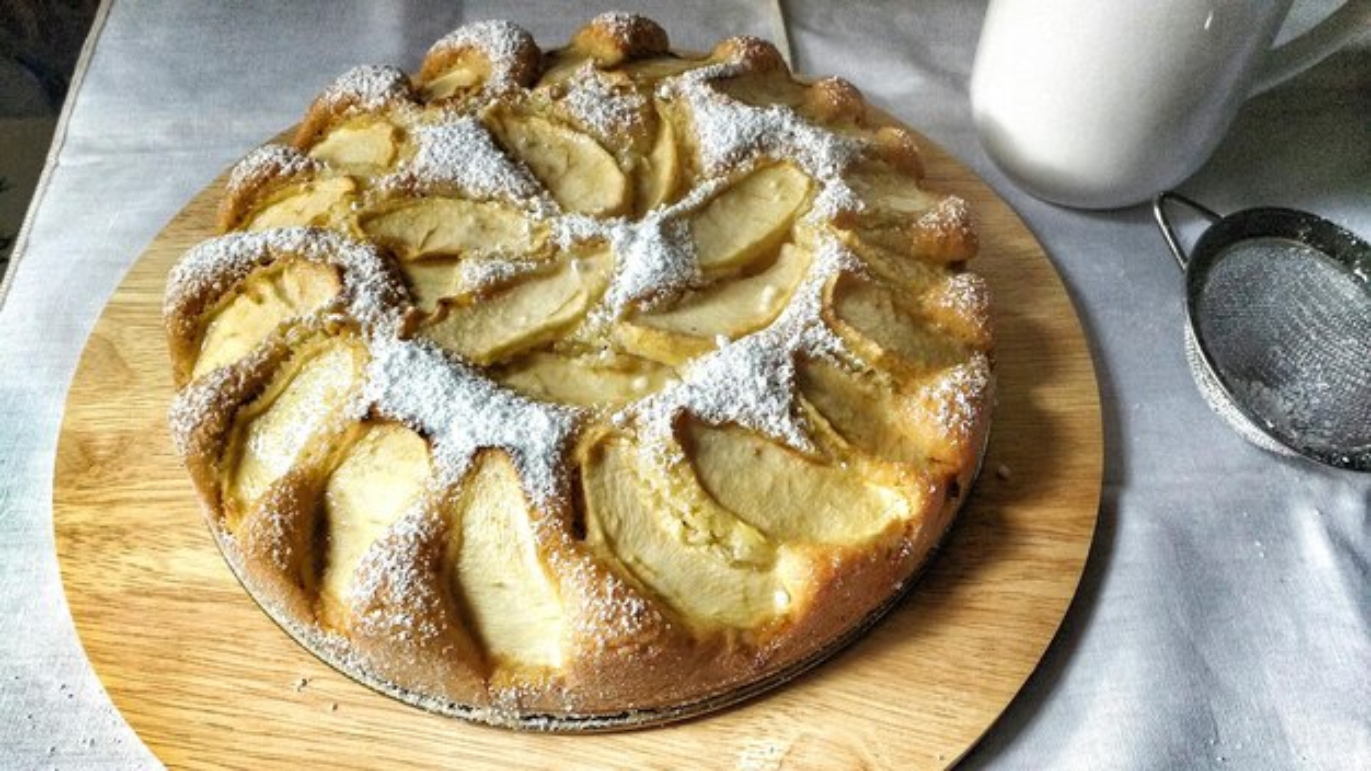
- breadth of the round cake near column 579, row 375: 0.236m
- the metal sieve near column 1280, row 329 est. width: 0.065m
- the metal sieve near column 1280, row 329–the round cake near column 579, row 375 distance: 0.240m
